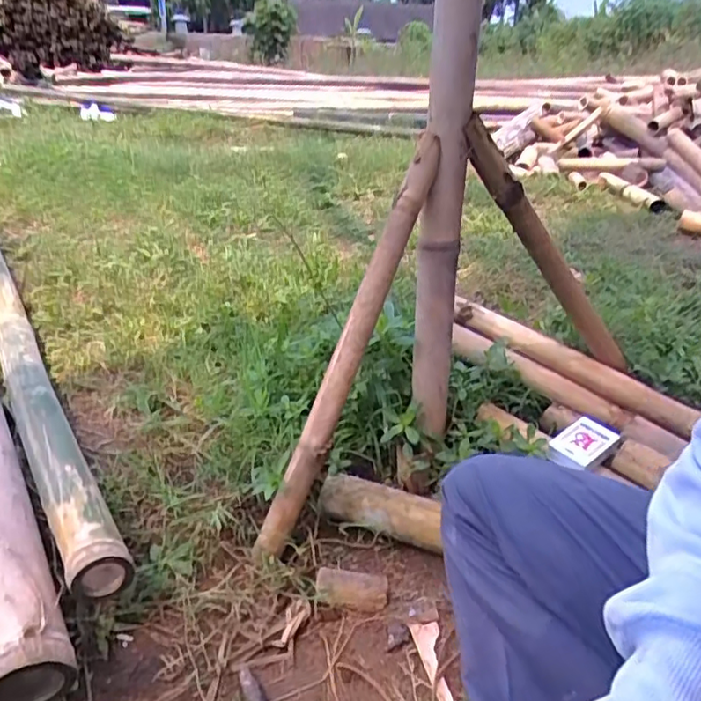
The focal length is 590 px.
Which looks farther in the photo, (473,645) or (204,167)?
(204,167)

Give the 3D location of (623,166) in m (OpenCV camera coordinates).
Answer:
(1.007, -0.678, 2.185)

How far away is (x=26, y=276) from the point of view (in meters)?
1.36

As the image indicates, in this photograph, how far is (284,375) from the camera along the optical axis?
938 mm

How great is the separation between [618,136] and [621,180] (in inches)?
13.76

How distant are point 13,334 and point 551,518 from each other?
97.2cm

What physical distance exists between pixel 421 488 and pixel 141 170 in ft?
5.76

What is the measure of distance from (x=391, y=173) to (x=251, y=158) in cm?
51.9

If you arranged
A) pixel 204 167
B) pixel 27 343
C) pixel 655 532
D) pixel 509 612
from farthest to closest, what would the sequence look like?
pixel 204 167 > pixel 27 343 > pixel 509 612 > pixel 655 532

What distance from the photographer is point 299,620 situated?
0.70 m

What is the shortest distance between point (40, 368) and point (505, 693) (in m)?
0.84

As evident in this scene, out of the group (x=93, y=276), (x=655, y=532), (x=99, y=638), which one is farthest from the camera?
(x=93, y=276)

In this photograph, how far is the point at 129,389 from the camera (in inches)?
38.67

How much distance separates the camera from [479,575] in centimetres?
53.7

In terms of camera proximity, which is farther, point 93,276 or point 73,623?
point 93,276

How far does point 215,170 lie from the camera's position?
2164mm

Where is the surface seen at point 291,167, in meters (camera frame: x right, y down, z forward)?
(-0.222, -0.693, 2.242)

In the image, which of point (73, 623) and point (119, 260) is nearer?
point (73, 623)

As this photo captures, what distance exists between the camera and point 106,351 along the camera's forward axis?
1.07 meters

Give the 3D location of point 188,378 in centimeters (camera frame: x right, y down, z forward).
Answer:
(-27.4, 4.7, 100.2)

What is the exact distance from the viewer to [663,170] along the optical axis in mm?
2115

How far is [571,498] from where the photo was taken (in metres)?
0.51

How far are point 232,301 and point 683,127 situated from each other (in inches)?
74.72
